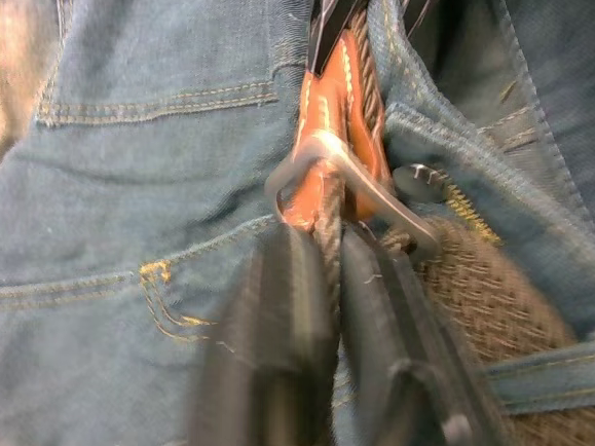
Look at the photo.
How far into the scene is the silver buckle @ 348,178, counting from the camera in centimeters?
About 9.6 cm
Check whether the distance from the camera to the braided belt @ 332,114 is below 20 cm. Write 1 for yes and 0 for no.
1
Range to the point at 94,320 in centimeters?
About 18.9 cm
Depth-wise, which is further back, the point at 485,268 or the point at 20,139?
The point at 20,139
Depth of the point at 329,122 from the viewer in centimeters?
About 10.1 cm
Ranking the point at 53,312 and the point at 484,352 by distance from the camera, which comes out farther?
The point at 53,312
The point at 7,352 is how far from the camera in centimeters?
About 19.5 cm
